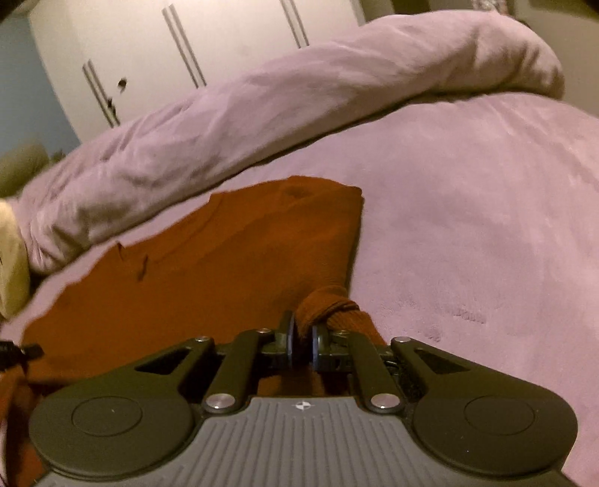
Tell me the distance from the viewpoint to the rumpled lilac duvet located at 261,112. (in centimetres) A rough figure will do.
roughly 38 cm
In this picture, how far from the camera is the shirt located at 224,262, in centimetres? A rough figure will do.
roughly 23 cm
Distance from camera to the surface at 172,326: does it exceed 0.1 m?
yes
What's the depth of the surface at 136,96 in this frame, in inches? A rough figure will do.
roughly 66 in
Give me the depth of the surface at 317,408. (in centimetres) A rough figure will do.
roughly 5 cm
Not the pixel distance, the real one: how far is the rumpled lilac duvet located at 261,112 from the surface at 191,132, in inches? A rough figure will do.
roughly 5 in
